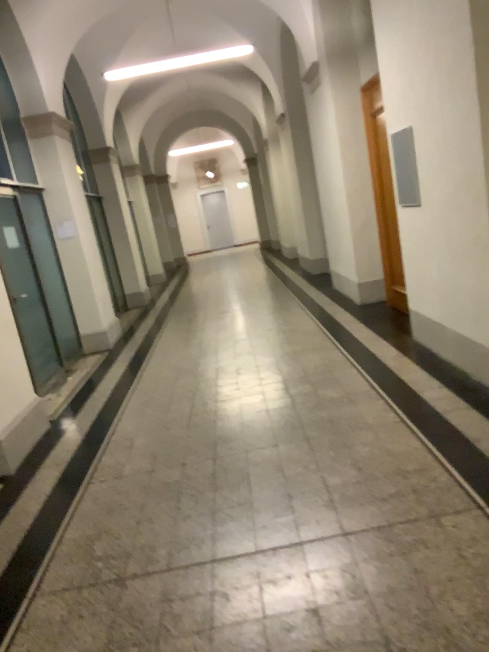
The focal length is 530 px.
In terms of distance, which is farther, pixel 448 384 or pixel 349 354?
pixel 349 354

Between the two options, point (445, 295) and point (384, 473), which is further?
point (445, 295)

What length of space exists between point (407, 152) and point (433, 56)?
859mm

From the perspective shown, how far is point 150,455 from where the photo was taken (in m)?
3.57

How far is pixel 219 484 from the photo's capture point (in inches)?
119

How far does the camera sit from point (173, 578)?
7.53 feet

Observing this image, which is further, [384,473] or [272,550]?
[384,473]

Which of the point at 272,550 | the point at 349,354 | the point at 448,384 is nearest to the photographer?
the point at 272,550

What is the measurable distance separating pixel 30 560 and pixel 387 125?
4.16 metres

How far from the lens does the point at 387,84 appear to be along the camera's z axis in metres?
4.39

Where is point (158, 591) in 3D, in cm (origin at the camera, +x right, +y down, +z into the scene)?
(-36, 114, 223)

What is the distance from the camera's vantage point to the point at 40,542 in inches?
109

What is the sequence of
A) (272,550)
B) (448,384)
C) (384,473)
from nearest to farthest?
(272,550), (384,473), (448,384)

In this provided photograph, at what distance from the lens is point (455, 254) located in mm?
3631

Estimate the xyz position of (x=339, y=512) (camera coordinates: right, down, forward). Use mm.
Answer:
(453, 917, 2533)

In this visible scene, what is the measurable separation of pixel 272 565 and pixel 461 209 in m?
2.47

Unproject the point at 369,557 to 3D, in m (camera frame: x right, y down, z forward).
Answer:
(0.52, 0.98, 2.18)

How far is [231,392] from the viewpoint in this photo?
447 cm

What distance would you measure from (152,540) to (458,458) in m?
1.62

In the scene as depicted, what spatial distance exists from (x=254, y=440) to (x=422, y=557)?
1506mm

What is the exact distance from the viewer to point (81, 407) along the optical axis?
476cm

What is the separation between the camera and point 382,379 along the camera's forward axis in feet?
13.4

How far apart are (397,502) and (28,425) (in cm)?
290
